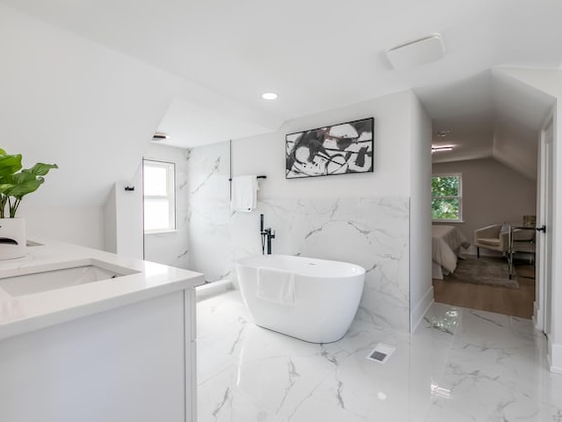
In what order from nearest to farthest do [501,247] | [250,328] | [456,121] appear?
[250,328], [456,121], [501,247]

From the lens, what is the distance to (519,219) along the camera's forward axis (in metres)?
5.82

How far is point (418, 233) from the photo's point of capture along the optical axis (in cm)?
290

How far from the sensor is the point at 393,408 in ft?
5.49

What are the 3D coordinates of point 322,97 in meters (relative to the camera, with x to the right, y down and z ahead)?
(0.40, -1.08, 2.76)

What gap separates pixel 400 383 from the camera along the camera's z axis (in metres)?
1.91

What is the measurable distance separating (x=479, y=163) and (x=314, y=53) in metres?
5.91

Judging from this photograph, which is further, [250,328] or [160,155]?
[160,155]

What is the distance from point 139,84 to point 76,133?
65 centimetres

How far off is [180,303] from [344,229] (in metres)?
2.24

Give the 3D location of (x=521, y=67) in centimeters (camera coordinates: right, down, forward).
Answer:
(174, -104, 210)

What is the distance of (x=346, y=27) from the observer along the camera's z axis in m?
1.68

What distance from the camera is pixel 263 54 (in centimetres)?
200

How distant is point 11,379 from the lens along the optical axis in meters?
0.64

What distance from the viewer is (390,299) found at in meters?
2.72

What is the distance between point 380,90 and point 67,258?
262cm

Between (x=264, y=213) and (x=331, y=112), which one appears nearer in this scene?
(x=331, y=112)

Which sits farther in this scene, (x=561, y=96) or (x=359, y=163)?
(x=359, y=163)

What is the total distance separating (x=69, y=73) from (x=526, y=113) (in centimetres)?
370

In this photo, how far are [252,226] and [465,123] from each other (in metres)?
2.99

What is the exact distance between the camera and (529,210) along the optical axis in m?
5.72

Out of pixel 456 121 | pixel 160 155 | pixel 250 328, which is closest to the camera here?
pixel 250 328

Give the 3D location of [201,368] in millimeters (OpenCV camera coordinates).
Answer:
(-570, 1133, 2085)
